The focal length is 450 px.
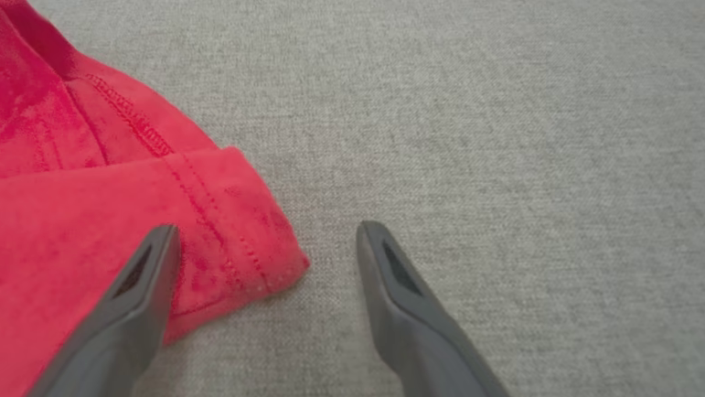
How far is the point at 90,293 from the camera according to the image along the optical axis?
0.098m

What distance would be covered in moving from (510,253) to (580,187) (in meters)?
0.034

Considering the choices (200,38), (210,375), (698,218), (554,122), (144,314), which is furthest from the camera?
(200,38)

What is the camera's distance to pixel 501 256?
0.125 m

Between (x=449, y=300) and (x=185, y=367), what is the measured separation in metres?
0.068

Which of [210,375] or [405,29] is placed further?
[405,29]

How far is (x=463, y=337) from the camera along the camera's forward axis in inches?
3.15

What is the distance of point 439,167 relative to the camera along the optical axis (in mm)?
143

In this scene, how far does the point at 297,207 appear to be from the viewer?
0.131 m

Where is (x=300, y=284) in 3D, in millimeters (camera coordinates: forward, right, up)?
(116, -13, -22)

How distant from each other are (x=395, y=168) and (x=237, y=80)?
0.230ft

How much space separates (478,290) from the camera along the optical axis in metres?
0.119

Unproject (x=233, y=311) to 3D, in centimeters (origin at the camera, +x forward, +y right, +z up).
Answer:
(11.0, -3.0, -2.9)

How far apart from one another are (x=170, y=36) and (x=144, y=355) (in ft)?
0.491

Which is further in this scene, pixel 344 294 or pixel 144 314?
pixel 344 294

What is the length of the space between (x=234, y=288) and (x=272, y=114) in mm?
72

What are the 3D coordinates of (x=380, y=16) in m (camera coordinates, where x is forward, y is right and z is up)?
(0.198, 0.012, 0.078)

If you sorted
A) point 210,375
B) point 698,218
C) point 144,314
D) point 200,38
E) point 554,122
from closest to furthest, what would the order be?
1. point 144,314
2. point 210,375
3. point 698,218
4. point 554,122
5. point 200,38

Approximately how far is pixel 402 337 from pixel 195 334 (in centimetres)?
5.4

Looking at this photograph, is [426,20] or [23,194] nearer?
[23,194]

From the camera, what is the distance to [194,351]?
103mm

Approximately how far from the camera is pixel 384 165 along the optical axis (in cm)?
14.3

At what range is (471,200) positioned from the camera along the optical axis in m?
0.137
